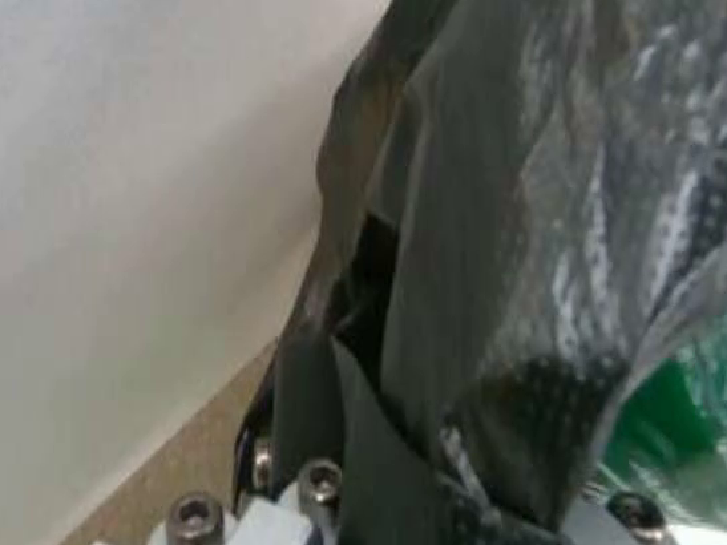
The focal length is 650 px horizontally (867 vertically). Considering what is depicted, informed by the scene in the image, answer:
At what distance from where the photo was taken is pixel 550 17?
72 millimetres

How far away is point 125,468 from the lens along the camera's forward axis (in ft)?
1.237

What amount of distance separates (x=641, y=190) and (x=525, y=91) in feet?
0.047

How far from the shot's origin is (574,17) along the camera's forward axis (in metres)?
0.071

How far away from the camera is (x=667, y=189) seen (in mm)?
67

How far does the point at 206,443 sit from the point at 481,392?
352mm

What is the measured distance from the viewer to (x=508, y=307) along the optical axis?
0.071 metres

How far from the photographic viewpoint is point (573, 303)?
0.069 m

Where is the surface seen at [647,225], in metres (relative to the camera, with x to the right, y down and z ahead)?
(0.028, -0.003, 0.067)

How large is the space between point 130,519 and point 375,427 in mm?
334

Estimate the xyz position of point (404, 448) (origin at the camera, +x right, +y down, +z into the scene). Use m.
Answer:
(0.005, 0.017, 0.082)

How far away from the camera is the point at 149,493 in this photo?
14.95 inches

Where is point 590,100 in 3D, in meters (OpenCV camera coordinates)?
(0.023, -0.013, 0.069)

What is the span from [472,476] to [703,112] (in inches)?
1.46

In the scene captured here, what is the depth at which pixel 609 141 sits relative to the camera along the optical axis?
6.8 centimetres

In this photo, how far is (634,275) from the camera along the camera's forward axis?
0.222ft

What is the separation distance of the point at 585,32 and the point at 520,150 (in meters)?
0.011
